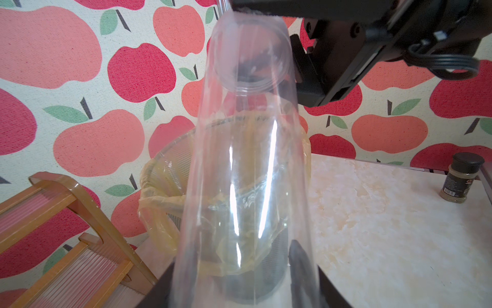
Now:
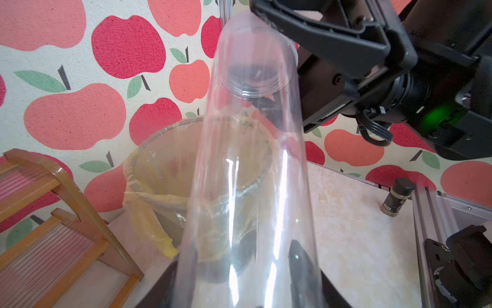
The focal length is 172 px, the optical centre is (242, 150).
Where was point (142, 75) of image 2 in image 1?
[156, 96]
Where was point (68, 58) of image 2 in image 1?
[89, 90]
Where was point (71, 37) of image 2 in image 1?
[90, 70]
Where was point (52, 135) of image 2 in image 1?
[79, 163]
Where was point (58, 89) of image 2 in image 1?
[81, 119]
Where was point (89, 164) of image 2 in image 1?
[114, 189]
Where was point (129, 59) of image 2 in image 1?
[142, 84]
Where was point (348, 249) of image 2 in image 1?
[410, 248]
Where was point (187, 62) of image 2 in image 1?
[197, 79]
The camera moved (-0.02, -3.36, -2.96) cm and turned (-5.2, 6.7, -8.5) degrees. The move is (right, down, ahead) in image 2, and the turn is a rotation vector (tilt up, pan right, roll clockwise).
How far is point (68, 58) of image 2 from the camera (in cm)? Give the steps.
Match in image 1: (89, 90)
Lens distortion: small, but non-square pixels can throw off triangulation
Depth by eye ≈ 36.6 cm
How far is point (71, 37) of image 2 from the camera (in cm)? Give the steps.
Match in image 1: (90, 70)
Lens distortion: small, but non-square pixels can throw off triangulation
Depth by eye ≈ 36.2 cm
